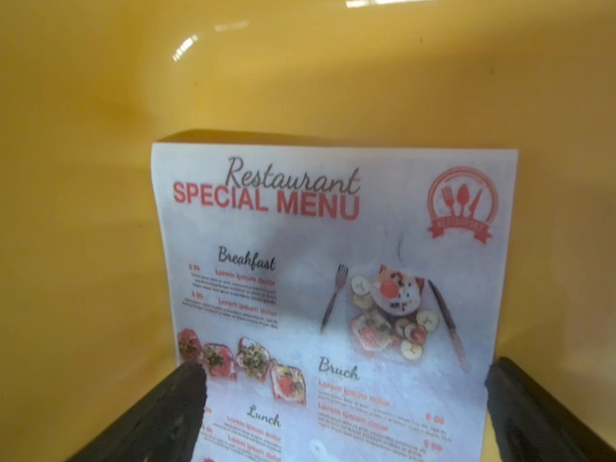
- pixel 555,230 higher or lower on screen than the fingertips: higher
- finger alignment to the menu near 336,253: left by 4 mm, up by 29 mm
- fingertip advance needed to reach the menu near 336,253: 28 mm
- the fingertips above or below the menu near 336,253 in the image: below
